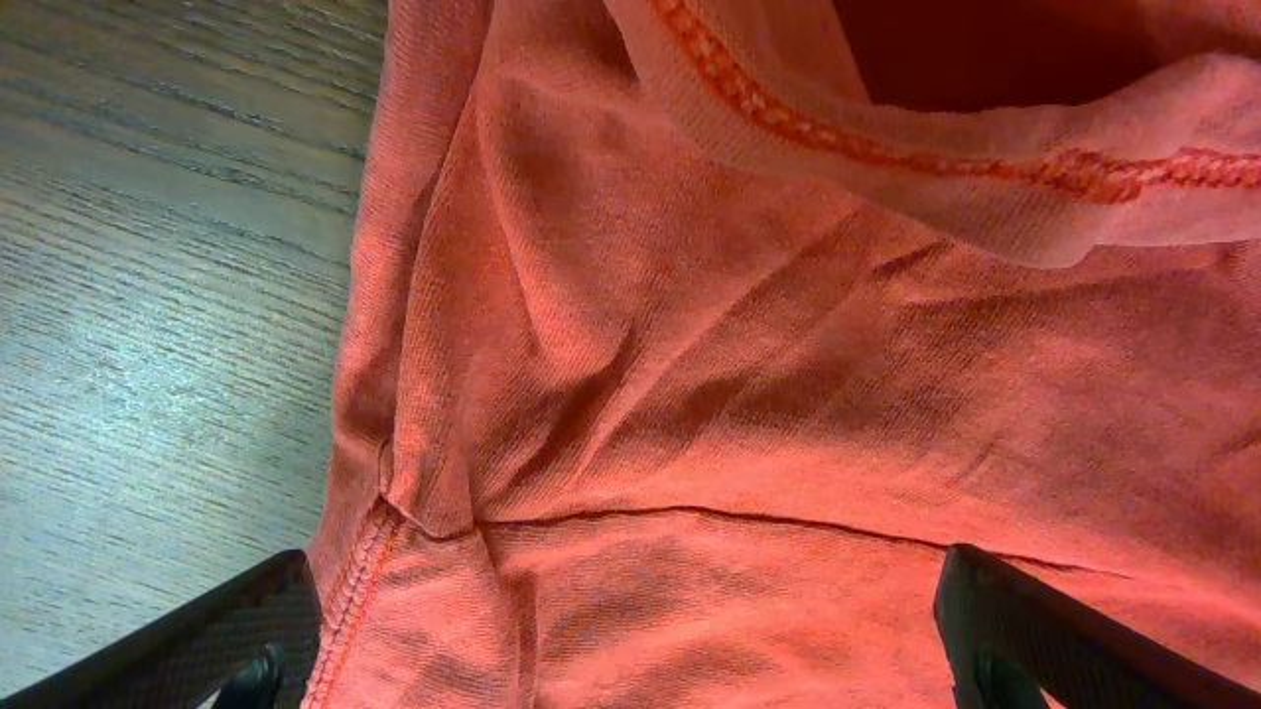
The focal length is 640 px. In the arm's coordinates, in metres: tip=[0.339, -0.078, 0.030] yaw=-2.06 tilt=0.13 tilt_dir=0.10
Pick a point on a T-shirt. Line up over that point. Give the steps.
T-shirt: pixel (791, 394)
Spot straight below the gripper: (637, 490)
Offset right in the picture ≈ 0.027 m
Offset up in the picture ≈ 0.020 m
Picture right, in the arm's axes = (cos(yaw), sin(yaw)) = (cos(-2.06), sin(-2.06)) = (-0.470, -0.883)
Picture up, in the arm's axes = (-sin(yaw), cos(yaw)) = (0.883, -0.470)
Move = offset right · picture right + offset up · picture up = 0.027 · (-0.470, -0.883) + 0.020 · (0.883, -0.470) = (0.005, -0.033) m
Goal = tip + move = (0.339, -0.078) + (0.005, -0.033) = (0.344, -0.111) m
Distance to move = √(0.005² + (-0.033)²) = 0.033 m
Lined up before moving (within 0.02 m)? 0.033 ≥ 0.02, so no
